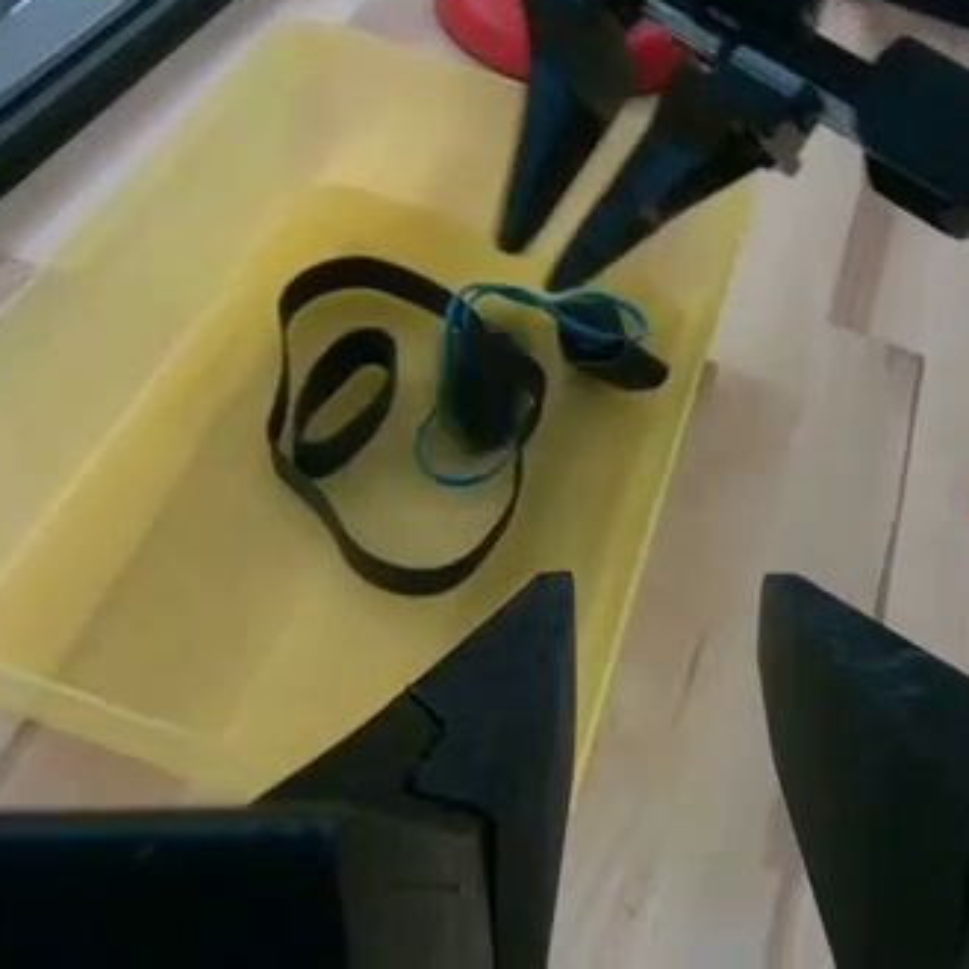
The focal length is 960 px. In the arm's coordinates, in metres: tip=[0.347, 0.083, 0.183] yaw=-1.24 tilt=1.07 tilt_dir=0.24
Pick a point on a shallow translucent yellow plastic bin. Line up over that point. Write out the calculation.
Shallow translucent yellow plastic bin: at (63, 537)
Going straight down, the gripper lands at: (516, 967)
Error right in the image ≈ -0.145 m
Error up in the image ≈ 0.110 m
Image right, in the arm's axes = (cos(yaw), sin(yaw)) = (cos(-1.24), sin(-1.24)) = (0.325, -0.946)
Image up, in the arm's axes = (-sin(yaw), cos(yaw)) = (0.946, 0.325)
Move = error right × image right + error up × image up = -0.145 × (0.325, -0.946) + 0.110 × (0.946, 0.325) = (0.057, 0.173) m
Target = tip + move = (0.347, 0.083) + (0.057, 0.173) = (0.404, 0.256) m
Distance to move = √(0.057² + 0.173²) = 0.182 m
Lined up to begin with (within 0.02 m)? 0.182 ≥ 0.02, so no
